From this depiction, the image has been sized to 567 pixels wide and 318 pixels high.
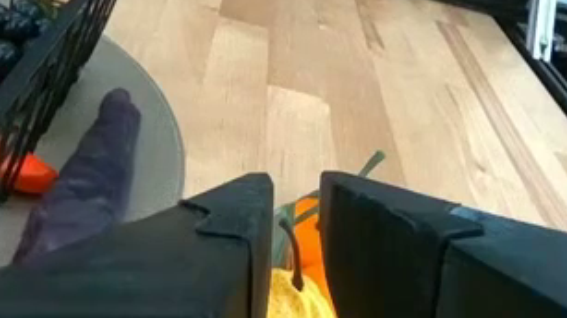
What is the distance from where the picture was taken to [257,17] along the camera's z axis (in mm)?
535

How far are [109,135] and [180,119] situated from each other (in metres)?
0.091

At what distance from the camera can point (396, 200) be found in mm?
80

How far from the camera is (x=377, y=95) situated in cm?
49.2

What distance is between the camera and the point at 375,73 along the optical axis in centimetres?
51.8

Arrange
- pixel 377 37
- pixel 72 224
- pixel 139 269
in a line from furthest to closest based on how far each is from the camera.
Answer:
pixel 377 37, pixel 72 224, pixel 139 269

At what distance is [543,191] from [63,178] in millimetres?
345

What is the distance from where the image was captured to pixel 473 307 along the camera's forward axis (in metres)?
0.057

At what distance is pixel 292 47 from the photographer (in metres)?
0.511

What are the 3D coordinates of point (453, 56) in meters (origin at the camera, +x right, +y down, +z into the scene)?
(0.165, -0.101, 0.591)

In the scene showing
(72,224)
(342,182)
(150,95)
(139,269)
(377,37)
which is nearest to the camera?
(139,269)

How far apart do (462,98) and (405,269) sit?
1.576ft

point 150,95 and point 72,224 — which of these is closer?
point 72,224

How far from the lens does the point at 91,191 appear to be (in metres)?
0.257

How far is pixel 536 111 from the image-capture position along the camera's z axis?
547 millimetres

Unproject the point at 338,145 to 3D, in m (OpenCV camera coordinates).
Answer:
(0.038, -0.010, 0.421)

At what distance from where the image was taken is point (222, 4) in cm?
53.4

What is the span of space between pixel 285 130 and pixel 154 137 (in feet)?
0.325

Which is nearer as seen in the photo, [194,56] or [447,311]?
[447,311]

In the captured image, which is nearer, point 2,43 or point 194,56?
point 2,43

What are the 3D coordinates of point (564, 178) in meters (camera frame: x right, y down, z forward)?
(0.213, 0.013, 0.473)

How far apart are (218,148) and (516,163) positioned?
0.236 meters

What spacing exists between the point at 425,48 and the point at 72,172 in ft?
1.361
